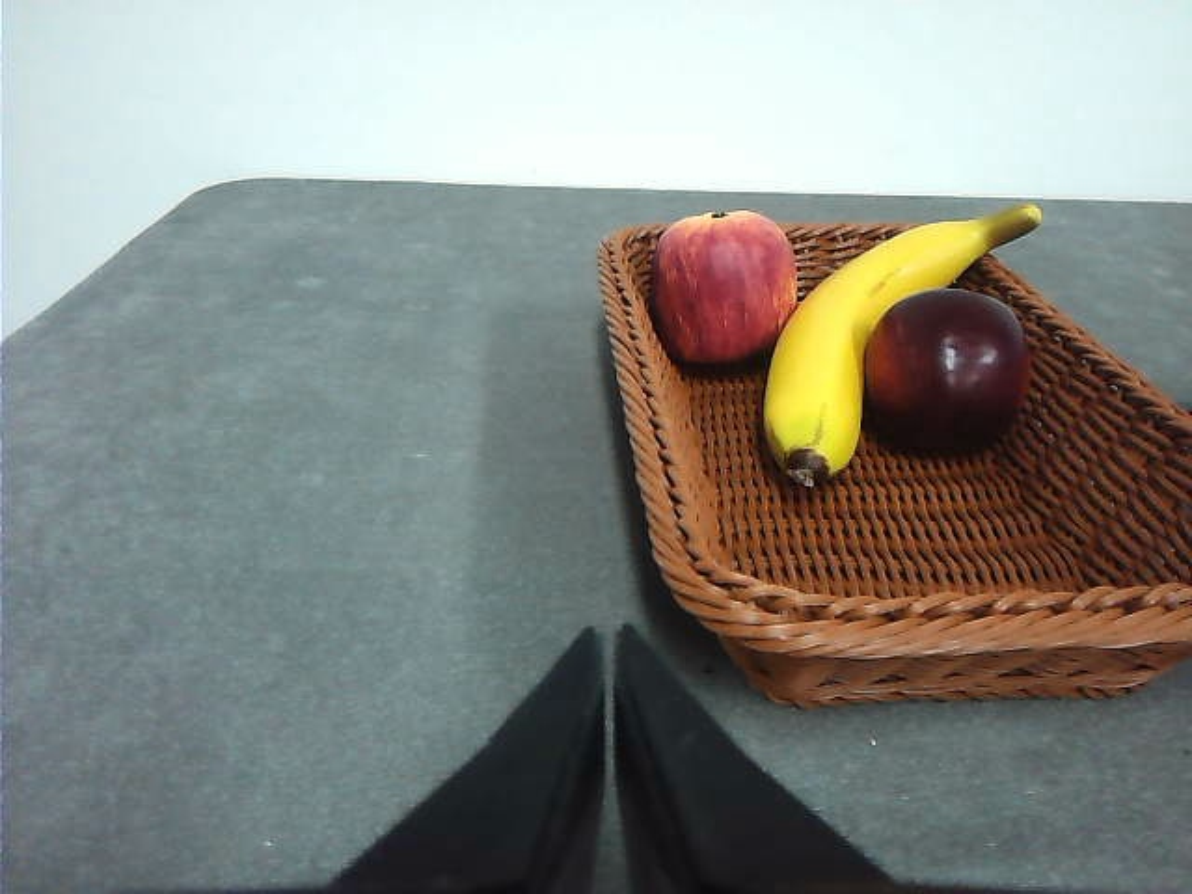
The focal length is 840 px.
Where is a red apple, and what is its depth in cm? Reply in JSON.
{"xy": [721, 302], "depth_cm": 38.0}
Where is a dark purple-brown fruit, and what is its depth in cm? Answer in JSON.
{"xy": [945, 352], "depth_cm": 33.1}
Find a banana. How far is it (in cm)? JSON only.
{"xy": [816, 362], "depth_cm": 34.8}
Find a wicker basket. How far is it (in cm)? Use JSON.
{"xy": [1025, 567], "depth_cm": 30.6}
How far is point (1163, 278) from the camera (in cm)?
58.2
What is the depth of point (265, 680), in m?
0.26
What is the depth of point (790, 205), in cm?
69.6
